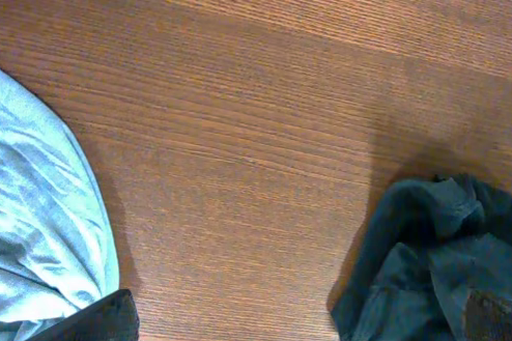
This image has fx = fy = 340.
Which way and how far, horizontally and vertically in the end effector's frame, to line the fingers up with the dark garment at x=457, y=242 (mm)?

right by 118 mm, then down by 77 mm

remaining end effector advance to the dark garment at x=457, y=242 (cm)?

roughly 13.9 cm

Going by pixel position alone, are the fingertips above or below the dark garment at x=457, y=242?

below

